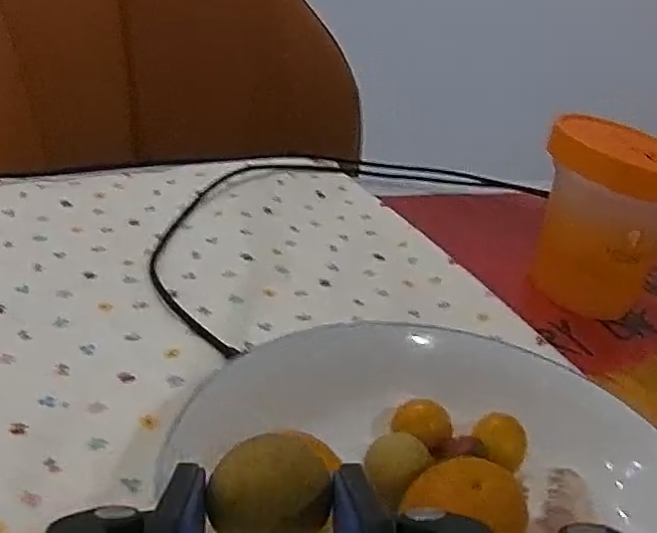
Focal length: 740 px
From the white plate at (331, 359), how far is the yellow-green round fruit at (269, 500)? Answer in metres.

0.167 metres

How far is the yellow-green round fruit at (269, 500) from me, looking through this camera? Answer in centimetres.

13.3 centimetres

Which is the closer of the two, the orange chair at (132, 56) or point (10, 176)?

Point (10, 176)

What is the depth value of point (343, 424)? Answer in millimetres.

292 millimetres

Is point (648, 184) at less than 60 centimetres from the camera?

Yes

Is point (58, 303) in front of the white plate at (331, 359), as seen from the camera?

No

